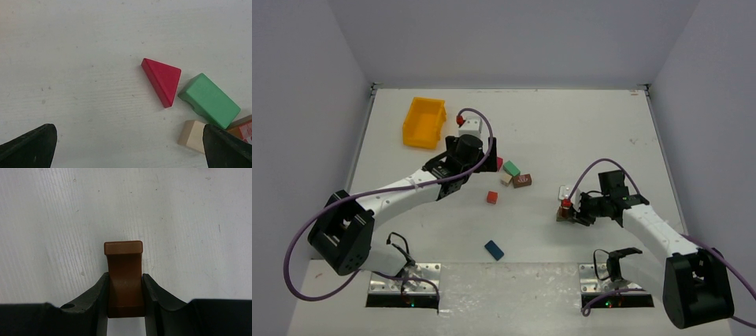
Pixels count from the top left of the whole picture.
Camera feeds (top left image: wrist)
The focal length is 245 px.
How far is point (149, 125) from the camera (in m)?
0.282
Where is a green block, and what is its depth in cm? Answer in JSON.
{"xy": [209, 100], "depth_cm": 26.3}
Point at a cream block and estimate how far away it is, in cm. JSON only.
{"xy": [192, 135], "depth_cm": 25.5}
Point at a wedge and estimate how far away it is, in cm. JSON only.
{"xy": [162, 80], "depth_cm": 25.8}
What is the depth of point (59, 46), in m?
0.276
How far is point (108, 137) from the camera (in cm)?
27.3
